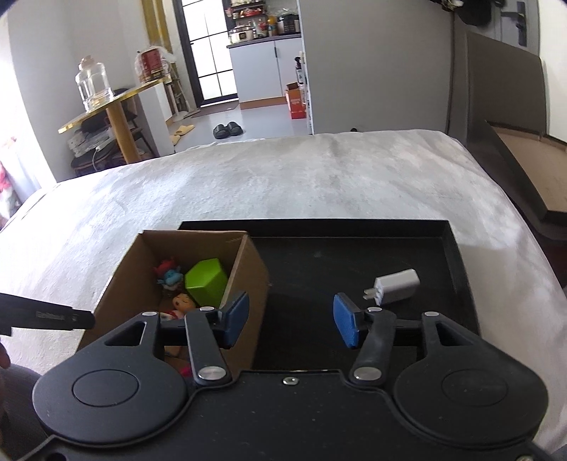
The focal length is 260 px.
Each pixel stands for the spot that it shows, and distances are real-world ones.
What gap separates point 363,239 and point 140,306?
0.997ft

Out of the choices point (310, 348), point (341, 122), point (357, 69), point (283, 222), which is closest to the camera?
point (310, 348)

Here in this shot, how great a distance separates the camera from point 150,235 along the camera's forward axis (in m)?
0.281

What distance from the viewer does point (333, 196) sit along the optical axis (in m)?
0.463

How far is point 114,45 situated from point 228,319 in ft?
6.291

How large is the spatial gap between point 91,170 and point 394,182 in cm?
155.8

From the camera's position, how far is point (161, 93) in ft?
7.705

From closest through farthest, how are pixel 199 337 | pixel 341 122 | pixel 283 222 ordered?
pixel 199 337 → pixel 283 222 → pixel 341 122

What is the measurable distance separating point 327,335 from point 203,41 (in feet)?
10.834

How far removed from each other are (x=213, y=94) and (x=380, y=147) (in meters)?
2.966

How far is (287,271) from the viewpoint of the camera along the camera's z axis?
338 millimetres

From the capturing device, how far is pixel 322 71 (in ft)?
4.214

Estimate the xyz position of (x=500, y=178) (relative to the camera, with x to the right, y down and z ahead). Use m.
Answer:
(0.504, -0.132, 0.475)

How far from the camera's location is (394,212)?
408 mm

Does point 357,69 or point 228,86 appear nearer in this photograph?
point 357,69

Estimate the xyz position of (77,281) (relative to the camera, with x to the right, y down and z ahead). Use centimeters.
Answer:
(-40.1, 9.0, 37.2)

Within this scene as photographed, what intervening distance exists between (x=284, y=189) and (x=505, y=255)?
1.334 feet

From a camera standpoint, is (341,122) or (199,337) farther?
(341,122)

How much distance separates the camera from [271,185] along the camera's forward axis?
521 mm

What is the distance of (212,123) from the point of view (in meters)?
2.329

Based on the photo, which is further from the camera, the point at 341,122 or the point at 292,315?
the point at 341,122

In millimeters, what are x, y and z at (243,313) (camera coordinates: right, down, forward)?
(-22, 37, 117)

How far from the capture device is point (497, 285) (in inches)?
10.45
